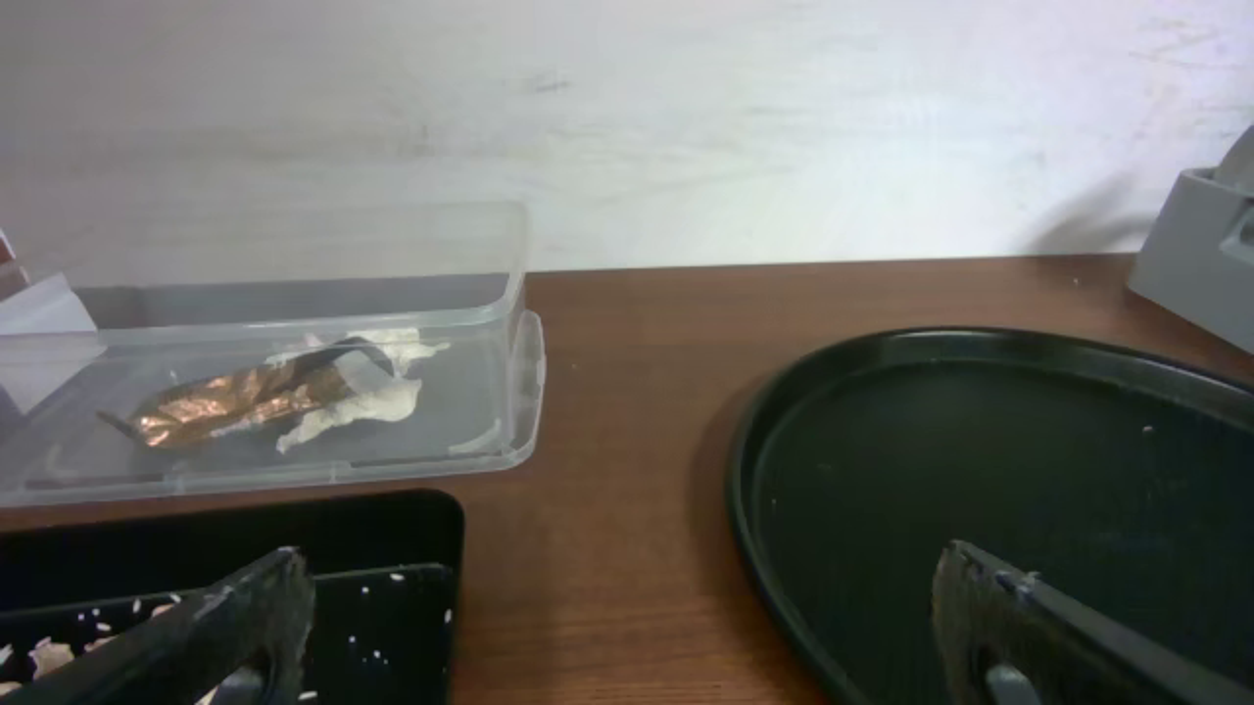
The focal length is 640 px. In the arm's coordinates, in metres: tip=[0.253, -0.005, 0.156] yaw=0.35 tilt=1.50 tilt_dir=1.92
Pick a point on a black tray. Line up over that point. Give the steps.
Black tray: pixel (1047, 447)
Spot straight below the gripper: below the image
Gap right in the image ≈ 0.246 m
Gap up in the image ≈ 0.234 m
Image right, in the arm's axes = (cos(yaw), sin(yaw)) = (cos(0.35), sin(0.35)) = (0.939, 0.343)
Image up, in the arm's axes = (-sin(yaw), cos(yaw)) = (-0.343, 0.939)
Move = gap right * image right + gap up * image up = 0.246 * (0.939, 0.343) + 0.234 * (-0.343, 0.939) = (0.151, 0.304) m
New position = tip + move = (0.253, -0.005) + (0.151, 0.304) = (0.404, 0.299) m
Distance to move = sqrt(0.151^2 + 0.304^2) = 0.339 m
Lined up before the move (within 0.02 m)? 0.339 >= 0.02, so no
